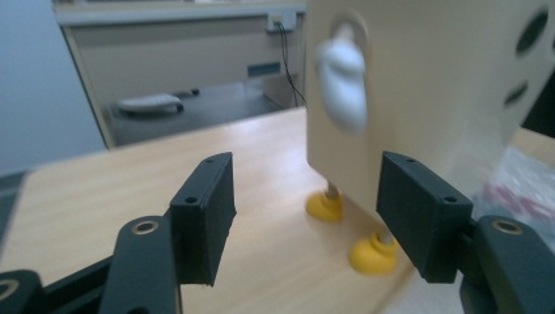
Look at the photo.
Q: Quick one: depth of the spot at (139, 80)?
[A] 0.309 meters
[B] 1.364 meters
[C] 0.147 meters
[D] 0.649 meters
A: B
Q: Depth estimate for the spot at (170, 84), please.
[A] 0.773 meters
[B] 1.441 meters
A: B
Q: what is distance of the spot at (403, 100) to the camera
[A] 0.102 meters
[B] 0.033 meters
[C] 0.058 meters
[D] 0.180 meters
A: D
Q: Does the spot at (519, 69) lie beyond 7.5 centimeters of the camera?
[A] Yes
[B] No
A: A
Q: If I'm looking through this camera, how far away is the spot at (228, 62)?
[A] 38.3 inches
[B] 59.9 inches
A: B
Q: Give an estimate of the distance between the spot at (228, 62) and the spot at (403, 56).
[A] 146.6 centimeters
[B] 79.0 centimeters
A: A
